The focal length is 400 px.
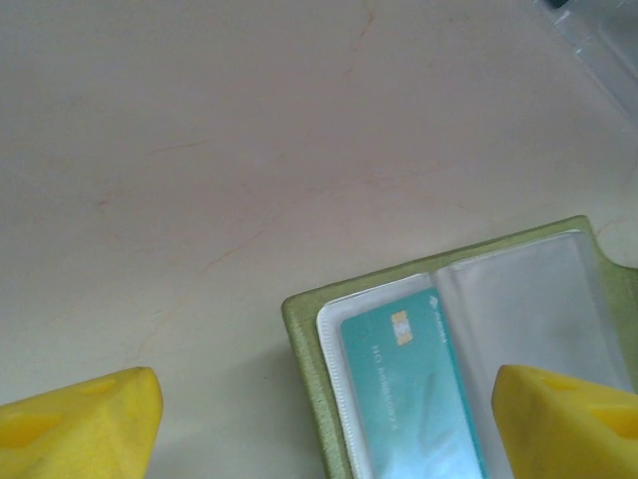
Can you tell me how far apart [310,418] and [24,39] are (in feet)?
0.588

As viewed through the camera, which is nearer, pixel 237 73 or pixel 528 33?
pixel 237 73

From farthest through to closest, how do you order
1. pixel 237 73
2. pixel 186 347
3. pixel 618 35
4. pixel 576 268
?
pixel 618 35, pixel 576 268, pixel 237 73, pixel 186 347

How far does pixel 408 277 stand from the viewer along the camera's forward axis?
0.548 feet

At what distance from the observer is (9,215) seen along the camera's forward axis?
13.8 cm

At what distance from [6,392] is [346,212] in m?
0.136

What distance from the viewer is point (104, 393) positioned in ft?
0.255

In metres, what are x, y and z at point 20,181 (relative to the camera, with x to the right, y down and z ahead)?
(-0.106, -0.021, 0.140)

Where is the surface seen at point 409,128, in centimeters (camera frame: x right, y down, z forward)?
(4.1, -5.1, 18.2)

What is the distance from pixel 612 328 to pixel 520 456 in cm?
15.0

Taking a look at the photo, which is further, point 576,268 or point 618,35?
point 618,35

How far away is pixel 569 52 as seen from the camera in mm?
213

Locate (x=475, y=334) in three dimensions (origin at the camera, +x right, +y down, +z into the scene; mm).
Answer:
(69, 42, 174)

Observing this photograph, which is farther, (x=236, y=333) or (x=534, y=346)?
(x=534, y=346)

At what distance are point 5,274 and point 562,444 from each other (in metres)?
0.166

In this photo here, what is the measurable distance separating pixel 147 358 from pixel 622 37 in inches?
11.46

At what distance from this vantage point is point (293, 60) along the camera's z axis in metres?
0.173

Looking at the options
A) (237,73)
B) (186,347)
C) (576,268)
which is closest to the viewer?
(186,347)

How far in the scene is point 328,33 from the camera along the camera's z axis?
17.9 centimetres

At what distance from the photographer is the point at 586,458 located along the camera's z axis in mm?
62

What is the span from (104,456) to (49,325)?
83 mm

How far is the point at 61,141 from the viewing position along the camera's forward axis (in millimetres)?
146

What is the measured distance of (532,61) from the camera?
206 mm
